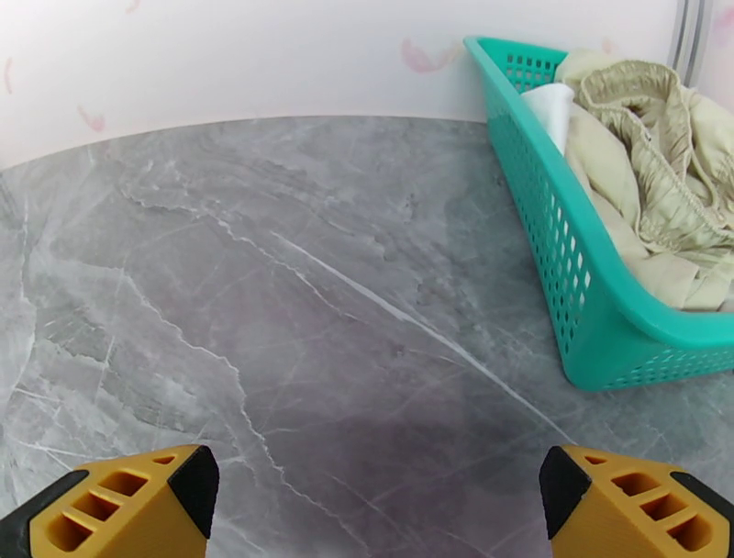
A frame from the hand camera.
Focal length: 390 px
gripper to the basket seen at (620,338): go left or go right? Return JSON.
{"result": "right"}
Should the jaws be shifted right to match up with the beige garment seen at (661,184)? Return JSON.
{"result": true}
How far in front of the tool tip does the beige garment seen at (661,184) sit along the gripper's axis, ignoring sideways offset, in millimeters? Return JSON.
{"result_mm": 130}
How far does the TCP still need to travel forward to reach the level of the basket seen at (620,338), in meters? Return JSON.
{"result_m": 0.046}
